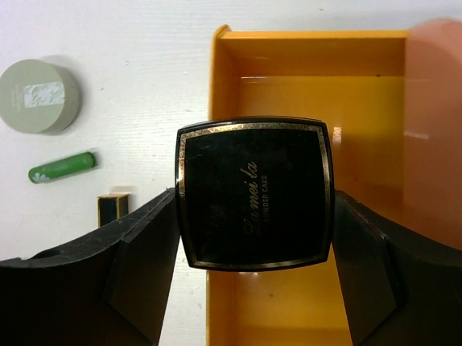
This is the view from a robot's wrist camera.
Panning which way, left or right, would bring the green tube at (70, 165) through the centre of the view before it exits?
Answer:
Left
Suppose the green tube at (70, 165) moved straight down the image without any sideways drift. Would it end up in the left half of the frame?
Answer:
Yes
